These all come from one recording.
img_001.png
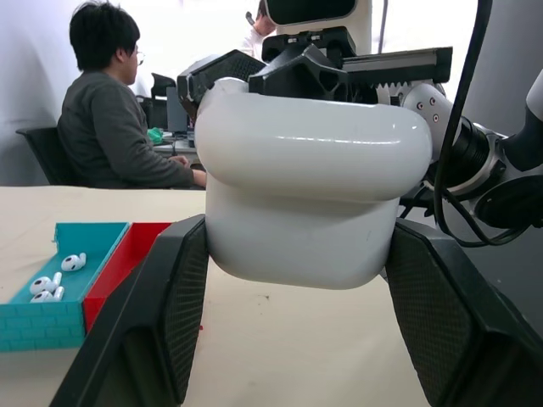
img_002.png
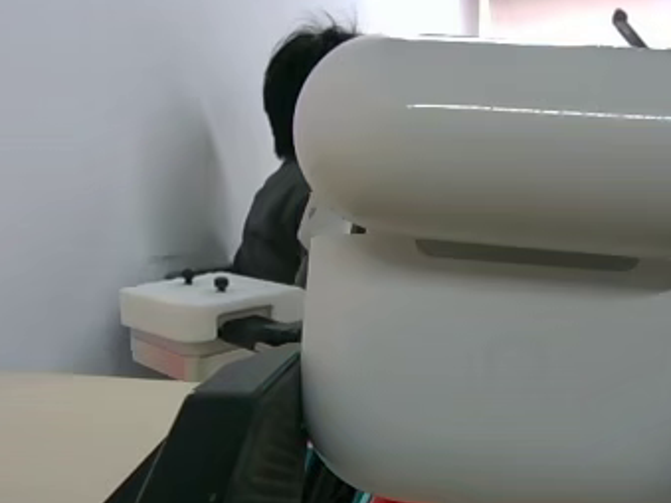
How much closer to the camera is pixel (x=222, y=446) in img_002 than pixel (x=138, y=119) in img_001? 939 millimeters.
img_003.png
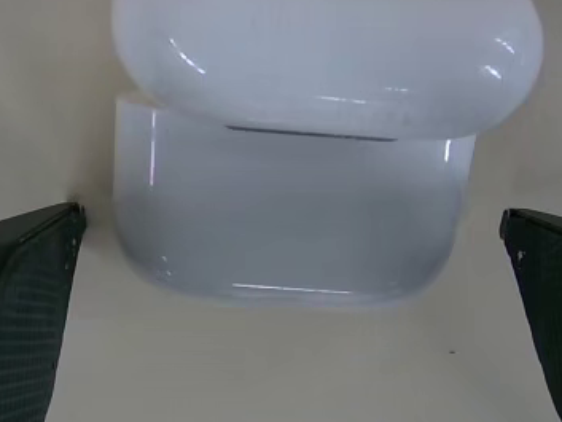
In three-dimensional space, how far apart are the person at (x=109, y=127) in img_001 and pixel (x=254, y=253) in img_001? About 986 millimeters.
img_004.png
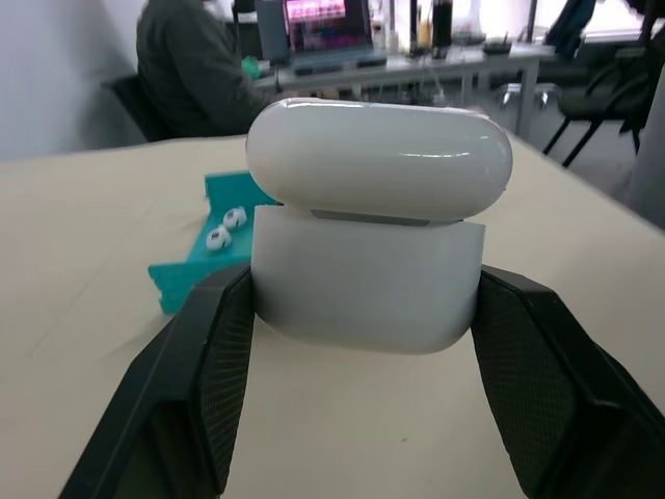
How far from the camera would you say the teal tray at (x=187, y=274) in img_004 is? About 238 millimeters.
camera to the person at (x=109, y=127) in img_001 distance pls About 938 millimeters.
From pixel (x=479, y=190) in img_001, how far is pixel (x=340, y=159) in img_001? About 269 millimeters.
